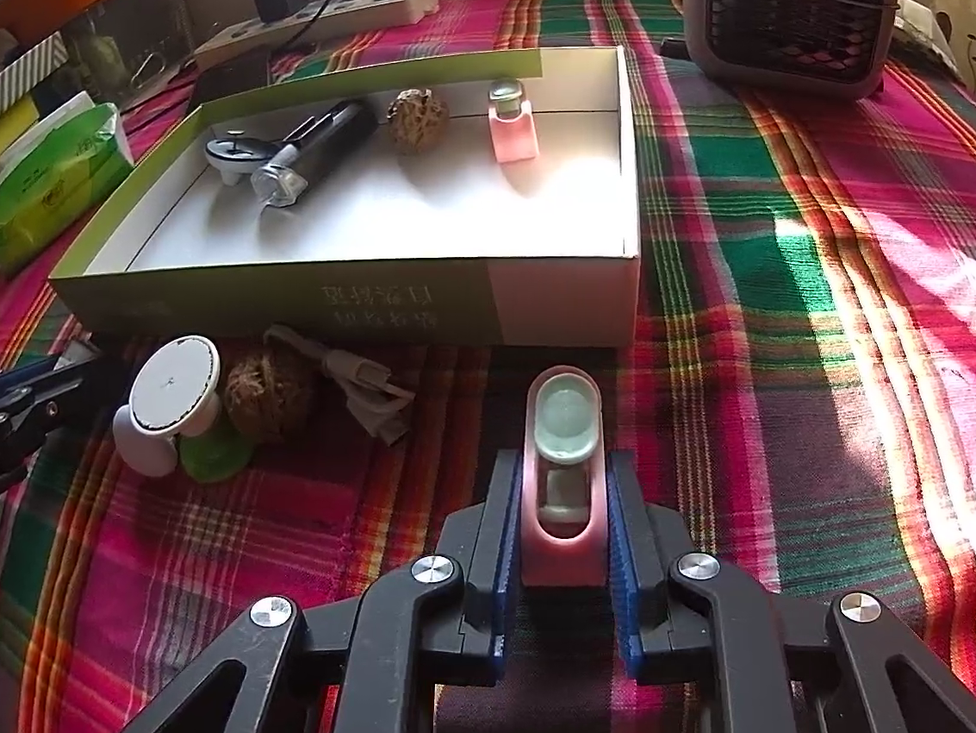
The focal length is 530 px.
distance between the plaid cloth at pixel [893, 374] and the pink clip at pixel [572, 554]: 11 centimeters
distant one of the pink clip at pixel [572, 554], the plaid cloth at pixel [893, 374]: the plaid cloth
